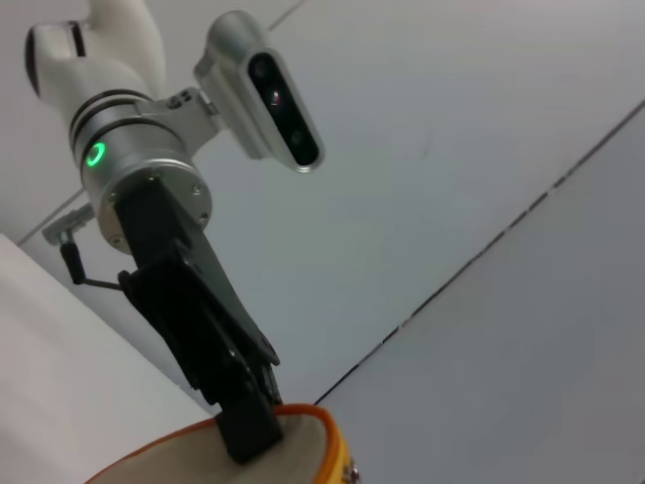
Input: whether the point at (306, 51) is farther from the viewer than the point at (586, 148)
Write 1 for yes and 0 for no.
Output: 0
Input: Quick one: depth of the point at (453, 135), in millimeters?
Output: 834 mm.
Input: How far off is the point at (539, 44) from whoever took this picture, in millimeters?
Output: 830 mm.
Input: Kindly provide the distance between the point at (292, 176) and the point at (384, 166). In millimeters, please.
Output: 127 mm.
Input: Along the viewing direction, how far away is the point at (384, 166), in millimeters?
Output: 819 mm.
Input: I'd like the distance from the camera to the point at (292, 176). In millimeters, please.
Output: 787 mm.
